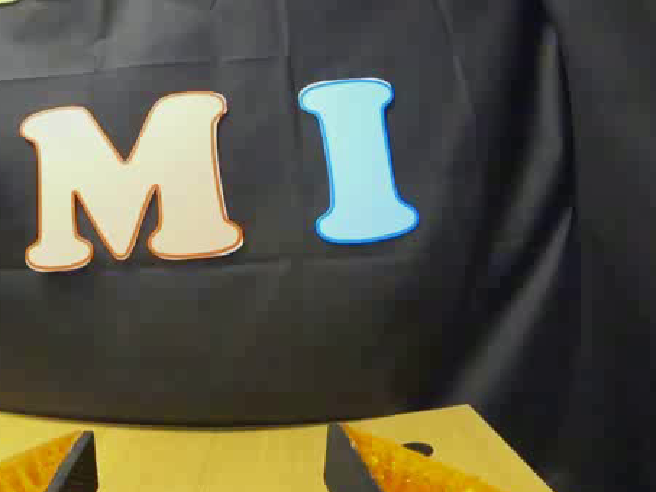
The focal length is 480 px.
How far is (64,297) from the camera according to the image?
673mm

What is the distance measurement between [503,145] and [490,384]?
0.467 meters

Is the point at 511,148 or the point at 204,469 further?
the point at 511,148

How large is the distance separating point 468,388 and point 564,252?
1.044 ft

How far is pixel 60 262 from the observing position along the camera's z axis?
66.7cm

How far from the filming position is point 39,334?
0.674 meters

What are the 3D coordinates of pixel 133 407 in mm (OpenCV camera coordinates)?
(-321, 324, 715)

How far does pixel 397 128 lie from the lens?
29.62 inches

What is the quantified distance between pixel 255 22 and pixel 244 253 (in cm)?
47.1

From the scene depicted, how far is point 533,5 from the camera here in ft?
2.582

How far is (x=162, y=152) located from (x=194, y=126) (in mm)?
72

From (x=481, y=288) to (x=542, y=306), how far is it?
130 millimetres

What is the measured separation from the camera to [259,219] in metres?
0.719

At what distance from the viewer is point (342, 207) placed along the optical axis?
731mm

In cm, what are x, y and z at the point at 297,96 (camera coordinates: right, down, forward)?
(-4.1, -28.1, 74.1)

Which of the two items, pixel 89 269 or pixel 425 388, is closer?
pixel 89 269

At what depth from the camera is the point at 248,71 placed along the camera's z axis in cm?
73.5

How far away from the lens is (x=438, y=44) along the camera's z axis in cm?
77.6

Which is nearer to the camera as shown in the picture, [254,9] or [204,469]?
[204,469]

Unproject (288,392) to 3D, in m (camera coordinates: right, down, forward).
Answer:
(-0.055, 0.278, 0.744)

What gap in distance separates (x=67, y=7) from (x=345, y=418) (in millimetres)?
1019
